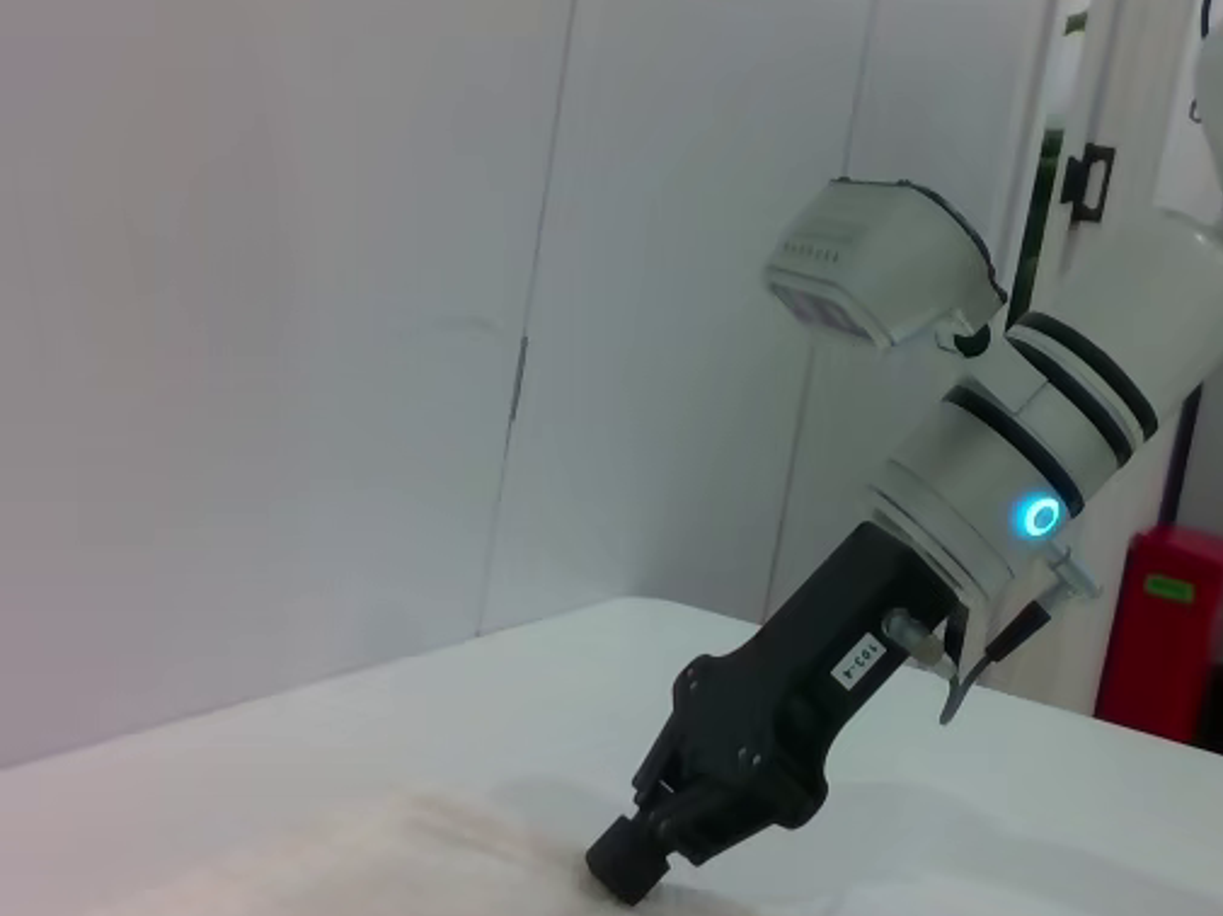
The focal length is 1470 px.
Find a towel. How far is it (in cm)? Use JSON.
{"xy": [366, 914], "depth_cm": 45.4}
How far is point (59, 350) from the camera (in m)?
0.500
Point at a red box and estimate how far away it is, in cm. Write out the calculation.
Position in the image: (1170, 621)
Edge pixels: (1114, 615), (1217, 644)
Apparent size = sqrt((1217 - 1114)^2 + (644 - 615)^2) = 107 px
True size: about 20.2 cm
Depth = focal length * true size / apparent size = 1470 * 20.2 / 107 = 277.5 cm
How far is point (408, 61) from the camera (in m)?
0.629
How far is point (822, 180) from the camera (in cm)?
105.7
